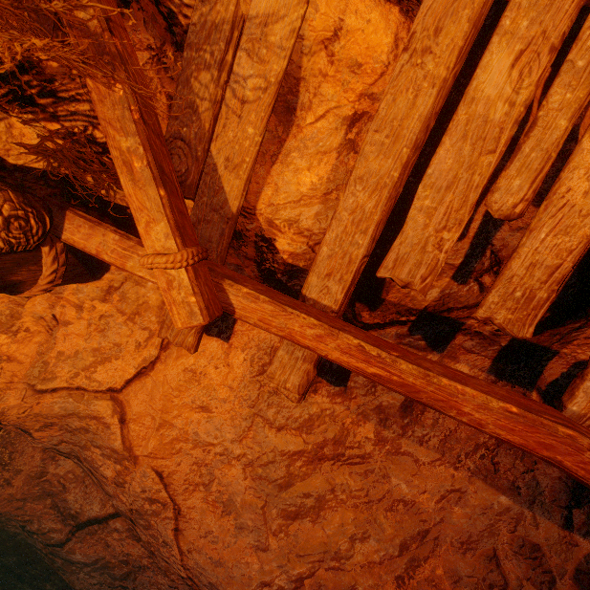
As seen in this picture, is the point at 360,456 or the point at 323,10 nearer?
the point at 323,10

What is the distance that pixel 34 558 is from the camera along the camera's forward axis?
3.30 metres

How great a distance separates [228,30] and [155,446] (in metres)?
2.61

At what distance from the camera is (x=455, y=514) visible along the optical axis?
2.06m

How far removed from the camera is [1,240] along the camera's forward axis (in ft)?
4.45

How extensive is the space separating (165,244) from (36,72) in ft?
3.28

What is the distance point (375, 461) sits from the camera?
2168mm

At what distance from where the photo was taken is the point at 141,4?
151 centimetres

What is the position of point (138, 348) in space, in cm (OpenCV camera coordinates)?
(-114, 39, 223)

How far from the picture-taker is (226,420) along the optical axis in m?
2.21

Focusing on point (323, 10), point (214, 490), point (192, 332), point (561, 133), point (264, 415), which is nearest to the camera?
point (561, 133)

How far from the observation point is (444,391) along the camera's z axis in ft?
4.32

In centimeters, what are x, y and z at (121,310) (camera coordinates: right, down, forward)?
(-124, 11, 221)

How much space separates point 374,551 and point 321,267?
2074 mm

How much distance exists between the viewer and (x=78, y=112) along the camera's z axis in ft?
4.89

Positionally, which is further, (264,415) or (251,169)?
(264,415)

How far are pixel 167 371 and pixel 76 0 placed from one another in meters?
1.94

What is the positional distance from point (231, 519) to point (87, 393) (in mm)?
1441

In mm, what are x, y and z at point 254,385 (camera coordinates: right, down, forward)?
(-280, 635, 2135)

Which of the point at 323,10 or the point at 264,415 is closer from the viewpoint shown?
the point at 323,10

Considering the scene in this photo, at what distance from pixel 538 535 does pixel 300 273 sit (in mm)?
2295

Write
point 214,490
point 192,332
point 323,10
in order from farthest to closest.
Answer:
point 214,490
point 192,332
point 323,10

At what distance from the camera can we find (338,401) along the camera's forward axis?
214 cm
